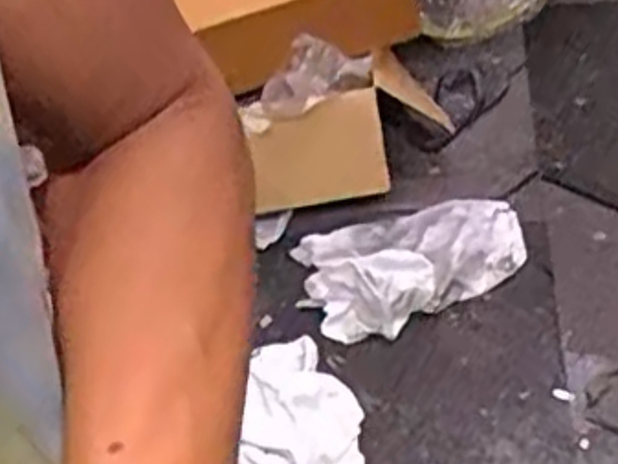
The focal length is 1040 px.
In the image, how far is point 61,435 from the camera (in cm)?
35.2

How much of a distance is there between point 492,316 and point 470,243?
0.127 m

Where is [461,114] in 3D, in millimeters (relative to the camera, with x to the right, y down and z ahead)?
(276, -213, 1866)

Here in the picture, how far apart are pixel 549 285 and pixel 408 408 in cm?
31.0

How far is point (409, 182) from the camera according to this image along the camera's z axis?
5.801 feet

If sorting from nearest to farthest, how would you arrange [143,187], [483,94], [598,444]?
[143,187] < [598,444] < [483,94]

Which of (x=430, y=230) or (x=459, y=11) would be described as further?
(x=459, y=11)

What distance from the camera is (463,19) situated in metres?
1.899

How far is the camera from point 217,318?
352 mm

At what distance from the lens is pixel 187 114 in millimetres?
376

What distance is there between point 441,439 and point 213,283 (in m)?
1.110

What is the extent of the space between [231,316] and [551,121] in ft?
5.137

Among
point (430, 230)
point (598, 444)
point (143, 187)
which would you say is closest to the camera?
point (143, 187)

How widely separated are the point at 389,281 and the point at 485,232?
17.2 centimetres

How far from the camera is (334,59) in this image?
163.2cm

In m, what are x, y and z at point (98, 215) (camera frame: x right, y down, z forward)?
(-0.071, -0.005, 0.359)

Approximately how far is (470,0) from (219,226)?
1.626 m

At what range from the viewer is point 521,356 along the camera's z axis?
1.489 meters

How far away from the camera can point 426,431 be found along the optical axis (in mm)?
1416

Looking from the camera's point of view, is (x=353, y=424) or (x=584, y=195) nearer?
(x=353, y=424)

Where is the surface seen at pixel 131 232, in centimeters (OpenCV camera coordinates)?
(-5.9, 0.0, 35.5)

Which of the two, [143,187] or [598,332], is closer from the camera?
[143,187]

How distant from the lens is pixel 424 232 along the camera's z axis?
5.342 feet
